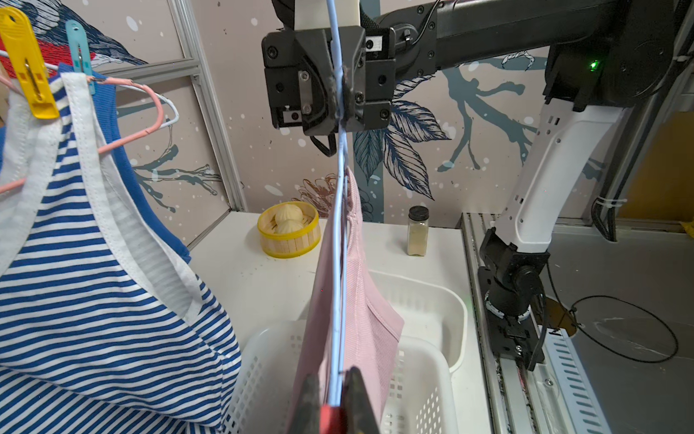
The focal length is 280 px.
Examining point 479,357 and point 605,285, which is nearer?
point 479,357

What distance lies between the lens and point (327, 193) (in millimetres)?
884

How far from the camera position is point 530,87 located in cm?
64.1

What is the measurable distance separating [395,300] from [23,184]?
51.5cm

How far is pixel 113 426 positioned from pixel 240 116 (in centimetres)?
74.3

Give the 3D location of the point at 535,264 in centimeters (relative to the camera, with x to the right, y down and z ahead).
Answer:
(28.1, 6.8, 44.5)

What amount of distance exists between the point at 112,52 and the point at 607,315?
1.064 meters

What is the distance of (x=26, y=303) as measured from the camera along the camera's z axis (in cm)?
18.9

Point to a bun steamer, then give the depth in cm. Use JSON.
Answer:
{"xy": [289, 233], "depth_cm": 66.8}

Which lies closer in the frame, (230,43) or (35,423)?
(35,423)

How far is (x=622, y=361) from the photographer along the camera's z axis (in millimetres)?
450

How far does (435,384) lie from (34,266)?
1.282 ft

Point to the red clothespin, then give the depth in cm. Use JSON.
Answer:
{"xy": [331, 430], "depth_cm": 6.8}

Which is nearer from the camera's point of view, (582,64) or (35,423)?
(35,423)

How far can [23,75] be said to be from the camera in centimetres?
15.6

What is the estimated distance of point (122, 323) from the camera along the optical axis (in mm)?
224

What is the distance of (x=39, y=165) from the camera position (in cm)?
17.5

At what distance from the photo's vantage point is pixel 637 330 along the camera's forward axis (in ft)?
1.608

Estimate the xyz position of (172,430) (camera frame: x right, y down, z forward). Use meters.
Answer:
(-0.196, 0.224, 0.293)
